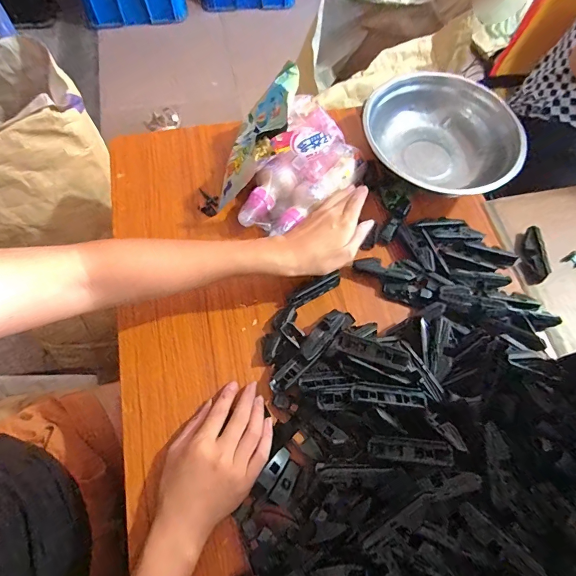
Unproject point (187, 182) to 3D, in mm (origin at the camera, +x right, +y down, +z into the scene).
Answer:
(-137, -144, 520)

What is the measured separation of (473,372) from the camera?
0.383m

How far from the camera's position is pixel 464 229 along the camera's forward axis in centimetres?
49.2

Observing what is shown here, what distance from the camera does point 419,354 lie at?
0.398 m

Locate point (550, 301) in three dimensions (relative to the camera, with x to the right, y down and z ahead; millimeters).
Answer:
(331, 17, 479)

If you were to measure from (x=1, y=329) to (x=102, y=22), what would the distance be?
6.059 ft

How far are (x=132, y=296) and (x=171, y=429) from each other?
0.478 feet

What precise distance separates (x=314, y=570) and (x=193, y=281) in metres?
0.274

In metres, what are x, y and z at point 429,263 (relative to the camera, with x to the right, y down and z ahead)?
(0.171, -0.030, 0.460)

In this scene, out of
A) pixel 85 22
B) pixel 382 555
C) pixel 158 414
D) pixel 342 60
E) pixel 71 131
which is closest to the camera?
pixel 382 555

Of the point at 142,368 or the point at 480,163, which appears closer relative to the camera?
the point at 142,368

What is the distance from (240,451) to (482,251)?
372mm

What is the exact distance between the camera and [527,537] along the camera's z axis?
30.3 centimetres

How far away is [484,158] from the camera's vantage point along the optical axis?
0.508 metres

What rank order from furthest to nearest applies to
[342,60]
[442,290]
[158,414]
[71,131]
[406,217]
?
[342,60] > [71,131] > [406,217] > [442,290] > [158,414]

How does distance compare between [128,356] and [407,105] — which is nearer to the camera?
[128,356]

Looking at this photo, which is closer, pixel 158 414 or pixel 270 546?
pixel 270 546

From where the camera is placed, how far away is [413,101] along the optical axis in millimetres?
534

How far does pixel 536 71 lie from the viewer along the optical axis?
2.588ft

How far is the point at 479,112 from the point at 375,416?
42.0 centimetres

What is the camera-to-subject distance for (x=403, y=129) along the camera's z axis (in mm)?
546

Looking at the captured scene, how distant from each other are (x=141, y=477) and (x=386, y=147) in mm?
508

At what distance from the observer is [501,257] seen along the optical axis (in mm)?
478
